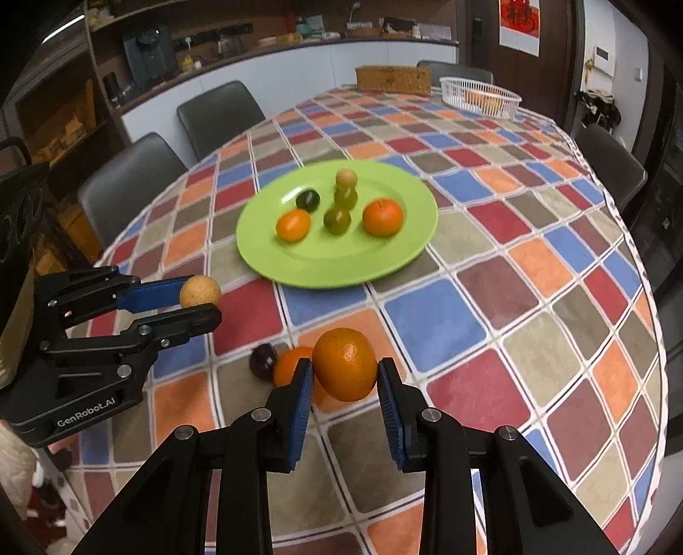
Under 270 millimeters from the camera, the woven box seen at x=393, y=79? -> No
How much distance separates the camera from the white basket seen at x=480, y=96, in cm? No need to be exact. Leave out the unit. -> 49
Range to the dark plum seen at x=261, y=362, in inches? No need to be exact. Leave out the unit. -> 7
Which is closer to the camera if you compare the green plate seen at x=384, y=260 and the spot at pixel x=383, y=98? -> green plate seen at x=384, y=260
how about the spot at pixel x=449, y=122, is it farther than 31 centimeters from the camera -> Yes
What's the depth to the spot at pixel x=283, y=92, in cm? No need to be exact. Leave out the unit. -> 114
